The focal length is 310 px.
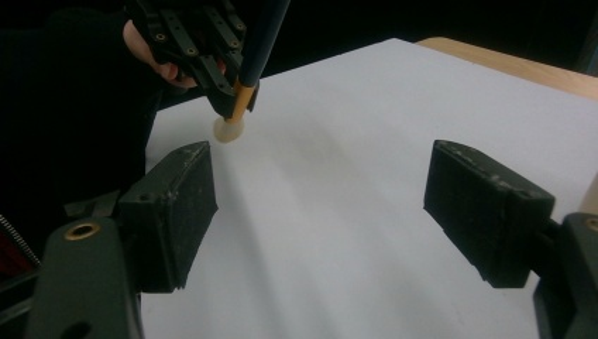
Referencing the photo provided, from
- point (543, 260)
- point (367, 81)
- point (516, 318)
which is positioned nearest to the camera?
point (543, 260)

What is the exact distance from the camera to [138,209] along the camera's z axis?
6.5 cm

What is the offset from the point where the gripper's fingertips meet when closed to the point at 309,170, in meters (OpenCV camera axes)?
(0.003, -0.006, 0.222)

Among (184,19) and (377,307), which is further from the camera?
(184,19)

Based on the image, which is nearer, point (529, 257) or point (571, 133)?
point (529, 257)

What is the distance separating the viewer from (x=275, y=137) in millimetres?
397

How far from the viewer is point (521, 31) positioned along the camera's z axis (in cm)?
119.0

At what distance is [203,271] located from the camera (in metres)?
0.253

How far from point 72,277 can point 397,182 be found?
0.908ft

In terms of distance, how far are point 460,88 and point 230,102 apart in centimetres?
34.8

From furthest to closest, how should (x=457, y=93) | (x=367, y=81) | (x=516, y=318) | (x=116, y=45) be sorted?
(x=367, y=81) → (x=457, y=93) → (x=116, y=45) → (x=516, y=318)

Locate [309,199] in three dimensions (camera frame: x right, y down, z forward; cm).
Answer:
(1.1, 3.0, 29.7)

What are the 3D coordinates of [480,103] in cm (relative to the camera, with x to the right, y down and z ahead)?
(22.5, -8.1, 37.8)

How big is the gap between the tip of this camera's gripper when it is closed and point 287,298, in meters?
0.140

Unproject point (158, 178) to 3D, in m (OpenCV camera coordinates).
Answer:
(-0.034, 0.002, 0.075)

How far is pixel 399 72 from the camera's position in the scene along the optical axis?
488mm

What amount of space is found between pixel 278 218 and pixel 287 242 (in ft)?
0.100

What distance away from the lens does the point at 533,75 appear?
445mm

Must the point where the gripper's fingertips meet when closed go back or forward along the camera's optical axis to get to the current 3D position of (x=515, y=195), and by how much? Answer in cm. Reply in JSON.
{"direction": "back", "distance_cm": 4.3}

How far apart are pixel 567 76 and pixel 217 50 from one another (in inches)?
18.94

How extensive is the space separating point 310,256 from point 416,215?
96 mm

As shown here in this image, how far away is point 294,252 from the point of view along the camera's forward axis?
0.252m

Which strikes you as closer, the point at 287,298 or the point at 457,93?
the point at 287,298

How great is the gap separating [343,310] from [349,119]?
0.255m

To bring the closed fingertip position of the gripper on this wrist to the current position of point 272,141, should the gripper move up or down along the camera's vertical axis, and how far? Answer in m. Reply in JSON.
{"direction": "up", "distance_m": 0.041}

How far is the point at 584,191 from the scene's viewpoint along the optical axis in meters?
0.246

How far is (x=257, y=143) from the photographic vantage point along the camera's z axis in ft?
1.294
